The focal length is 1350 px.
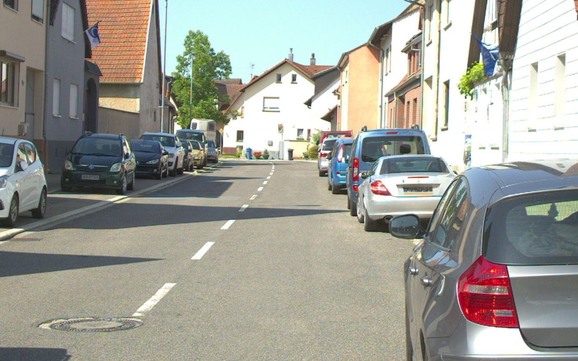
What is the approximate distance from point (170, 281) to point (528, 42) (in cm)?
1330

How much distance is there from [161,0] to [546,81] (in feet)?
185

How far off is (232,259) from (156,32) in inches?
2389

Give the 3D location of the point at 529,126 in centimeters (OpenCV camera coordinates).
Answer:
(457, -102, 2577)

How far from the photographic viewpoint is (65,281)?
48.5ft

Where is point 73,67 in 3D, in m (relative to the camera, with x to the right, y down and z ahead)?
(-7.90, -4.14, 49.53)

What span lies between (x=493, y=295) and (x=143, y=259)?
1190 cm

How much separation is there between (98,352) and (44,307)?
2779mm

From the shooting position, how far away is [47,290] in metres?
13.9

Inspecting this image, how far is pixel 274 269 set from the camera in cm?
1647

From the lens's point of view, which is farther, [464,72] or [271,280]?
[464,72]

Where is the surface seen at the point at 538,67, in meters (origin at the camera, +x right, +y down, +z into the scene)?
(4.55, -2.04, 24.81)

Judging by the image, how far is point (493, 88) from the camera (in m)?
32.1

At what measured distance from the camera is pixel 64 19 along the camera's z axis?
153 feet

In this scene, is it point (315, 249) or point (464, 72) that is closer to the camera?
point (315, 249)

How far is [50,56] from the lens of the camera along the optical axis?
44.8 meters

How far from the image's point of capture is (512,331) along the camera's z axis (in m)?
5.84

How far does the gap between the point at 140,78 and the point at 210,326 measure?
2549 inches

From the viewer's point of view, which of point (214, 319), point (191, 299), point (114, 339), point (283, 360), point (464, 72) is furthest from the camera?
point (464, 72)

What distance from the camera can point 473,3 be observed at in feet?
122

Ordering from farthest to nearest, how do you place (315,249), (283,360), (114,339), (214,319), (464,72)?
(464,72)
(315,249)
(214,319)
(114,339)
(283,360)

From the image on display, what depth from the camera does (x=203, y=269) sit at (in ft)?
54.1

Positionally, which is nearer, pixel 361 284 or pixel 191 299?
pixel 191 299
